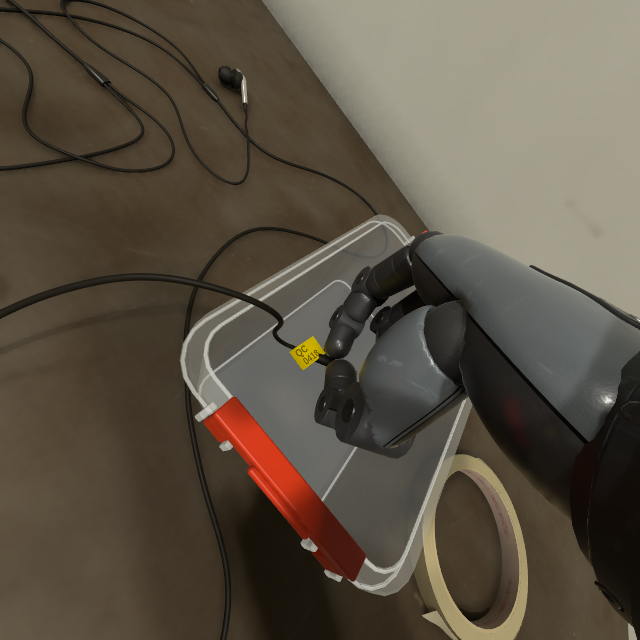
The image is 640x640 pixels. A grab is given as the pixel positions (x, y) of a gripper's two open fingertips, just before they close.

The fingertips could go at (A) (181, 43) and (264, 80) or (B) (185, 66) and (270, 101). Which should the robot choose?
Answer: B

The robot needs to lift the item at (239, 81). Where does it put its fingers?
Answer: [[188, 63], [269, 105]]

